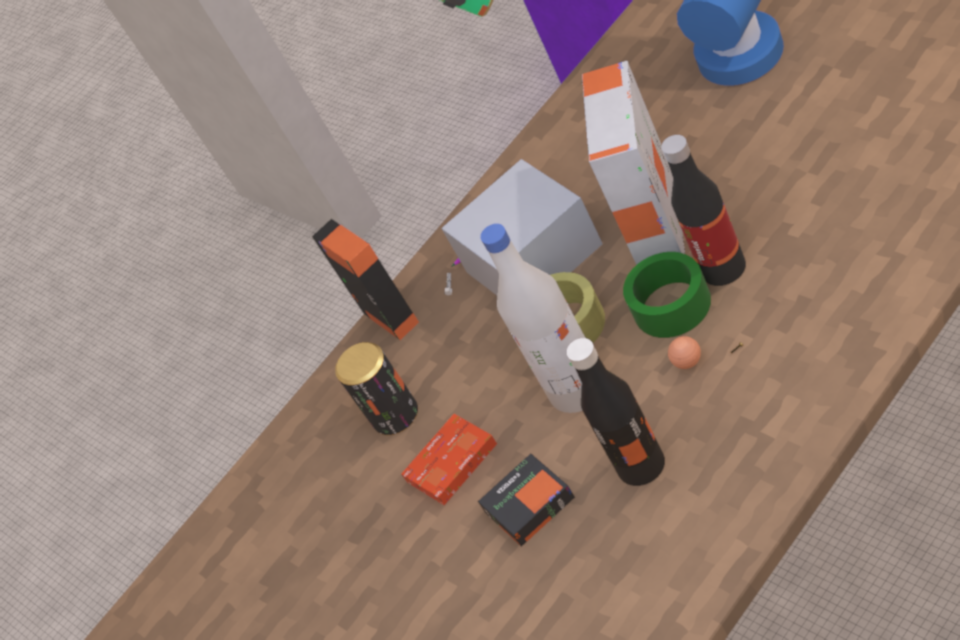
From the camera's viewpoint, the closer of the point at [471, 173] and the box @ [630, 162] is the box @ [630, 162].
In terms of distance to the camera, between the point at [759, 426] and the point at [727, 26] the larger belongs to the point at [727, 26].
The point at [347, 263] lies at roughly two hundred nine centimetres from the camera.
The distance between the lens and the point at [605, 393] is one hundred seventy-nine centimetres.
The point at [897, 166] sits two hundred six centimetres from the camera.
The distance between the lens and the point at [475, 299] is two hundred nineteen centimetres.
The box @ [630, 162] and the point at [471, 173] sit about one hundred seventy-two centimetres from each other.
